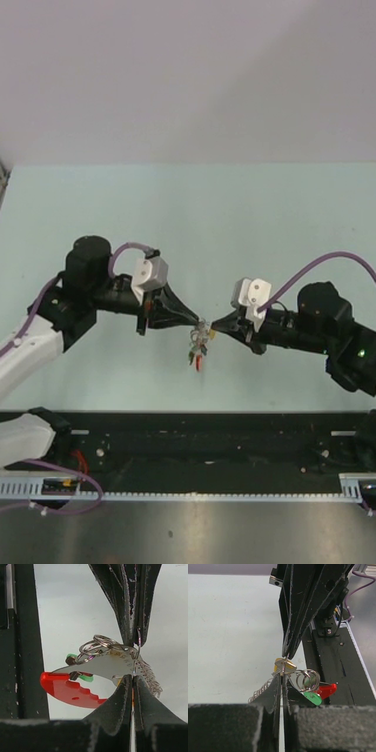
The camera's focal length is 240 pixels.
Input: What's the distance to point <166, 572> from the camera position?
[A] 27.7 centimeters
[B] 49.0 centimeters
Output: [B]
Input: What's the distance to point <111, 667> from the camera position?
[A] 55.2 centimeters
[B] 31.5 centimeters
[C] 17.9 centimeters
Output: [C]
Input: Measure how far point <107, 668> and point <155, 663> are from each other.
[A] 14.6 centimeters
[B] 24.0 centimeters
Output: [B]
